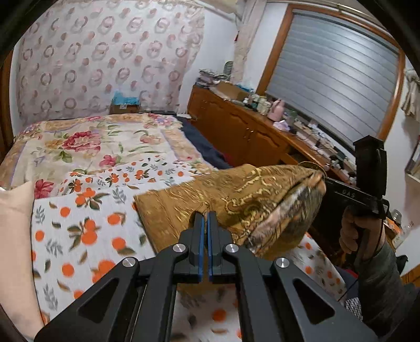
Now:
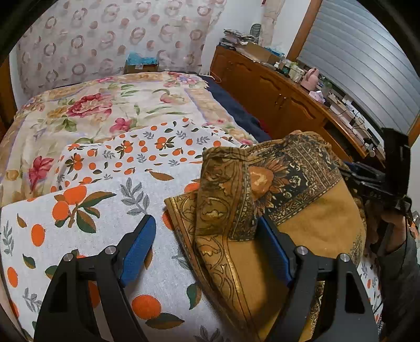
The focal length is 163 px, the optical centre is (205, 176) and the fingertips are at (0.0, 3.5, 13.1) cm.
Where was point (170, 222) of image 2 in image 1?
[135, 207]
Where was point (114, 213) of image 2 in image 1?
[109, 202]
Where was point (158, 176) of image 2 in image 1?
[132, 188]
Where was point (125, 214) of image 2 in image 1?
[114, 202]
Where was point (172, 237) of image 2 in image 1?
[135, 213]
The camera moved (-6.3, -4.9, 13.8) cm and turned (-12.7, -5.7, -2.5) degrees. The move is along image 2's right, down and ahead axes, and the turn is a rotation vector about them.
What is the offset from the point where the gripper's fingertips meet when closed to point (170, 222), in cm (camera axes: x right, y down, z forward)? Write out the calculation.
In image 1: (135, 207)
Lens distortion: small
With the camera's turn undone = (135, 207) rotated by (12.7, 5.7, 2.5) degrees = (154, 167)
Parallax in y = 167 - 222 = -55 px
Pixels from centre = 167 - 176 = -9 px
Depth = (focal length × move down - pixels from centre × move ahead) / parallax = (163 × (-4.9) - (-9) × 13.8) / (-55) = (-798.7 - (-124.2)) / (-55) = -674.5 / (-55) = 12.3 cm
Right of the camera ≈ -2.8 cm
Down from the camera ≈ 3.6 cm
From the fingertips = (right, down, depth) - fingertips = (-2.8, 3.6, 12.3) - (0.0, 3.5, 13.1) = (-2.8, 0.1, -0.8) cm
Between the fingers? maybe
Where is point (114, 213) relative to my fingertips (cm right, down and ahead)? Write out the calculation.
In image 1: (109, 202)
Lens distortion: noticeable, but triangulation still works here
With the camera's turn undone = (109, 202) rotated by (12.7, 5.7, 2.5) degrees = (130, 162)
Parallax in y = 162 - 213 = -51 px
Pixels from centre = 162 - 176 = -14 px
Depth = (focal length × move down - pixels from centre × move ahead) / parallax = (163 × (-4.9) - (-14) × 13.8) / (-51) = (-798.7 - (-193.2)) / (-51) = -605.5 / (-51) = 11.9 cm
Right of the camera ≈ -7.7 cm
Down from the camera ≈ 3.1 cm
From the fingertips = (right, down, depth) - fingertips = (-7.7, 3.1, 11.9) - (0.0, 3.5, 13.1) = (-7.7, -0.4, -1.2) cm
Between the fingers? no
